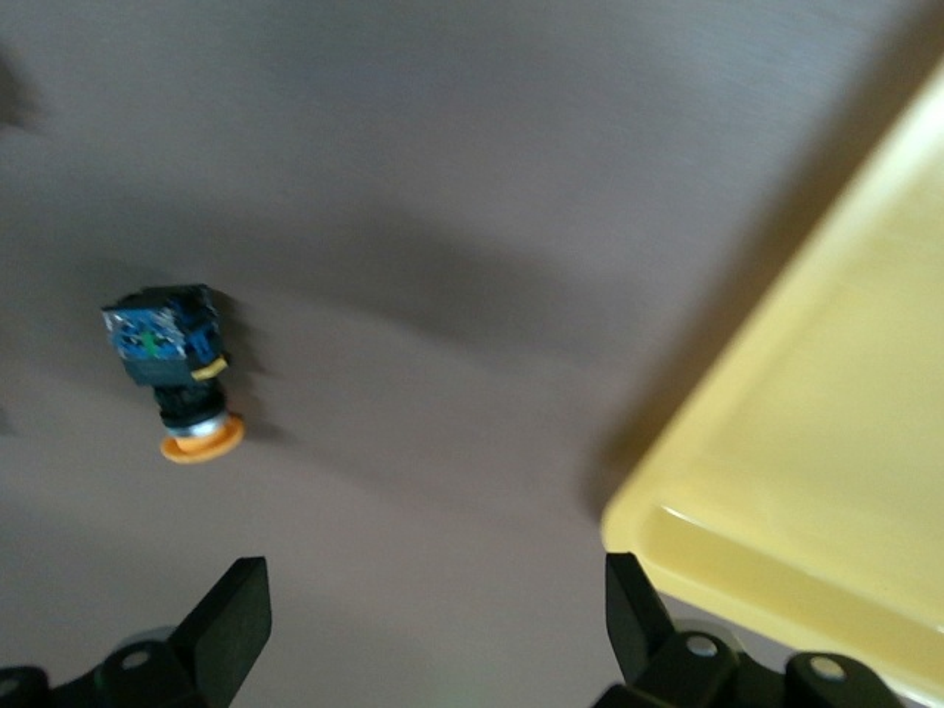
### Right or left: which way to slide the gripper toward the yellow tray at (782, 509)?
right

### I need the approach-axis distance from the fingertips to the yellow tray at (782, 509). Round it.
10 cm

